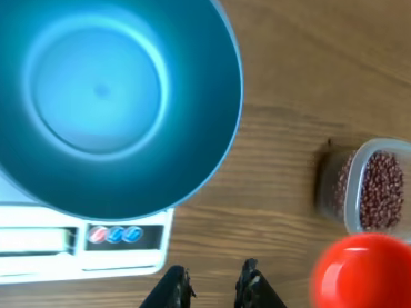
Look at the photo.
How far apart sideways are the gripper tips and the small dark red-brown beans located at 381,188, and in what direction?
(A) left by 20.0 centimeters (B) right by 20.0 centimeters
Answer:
(B) right by 20.0 centimeters
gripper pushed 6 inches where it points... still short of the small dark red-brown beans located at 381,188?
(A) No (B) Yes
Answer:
(B) Yes
